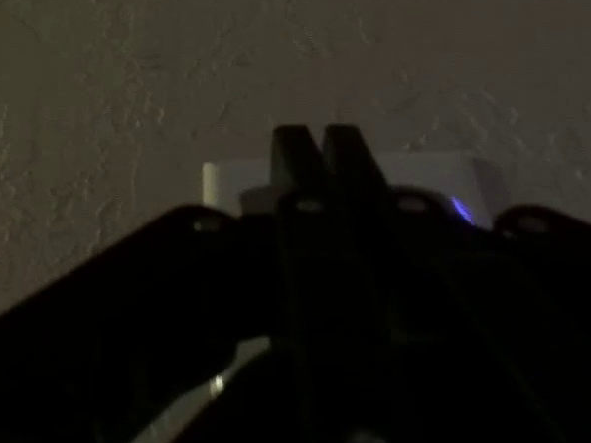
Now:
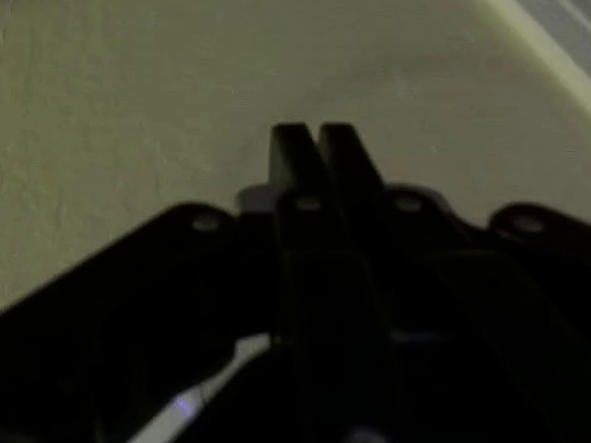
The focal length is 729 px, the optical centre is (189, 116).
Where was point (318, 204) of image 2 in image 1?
on the gripper
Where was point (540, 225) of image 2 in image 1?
on the gripper
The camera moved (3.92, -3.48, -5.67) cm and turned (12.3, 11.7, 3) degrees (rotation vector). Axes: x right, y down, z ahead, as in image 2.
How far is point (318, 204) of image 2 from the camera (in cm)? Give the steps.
In image 1: it moves with the camera, so can't triangulate
Estimated depth ≈ 12.9 cm
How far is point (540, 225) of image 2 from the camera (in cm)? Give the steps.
In image 1: it moves with the camera, so can't triangulate
Estimated depth ≈ 11.9 cm
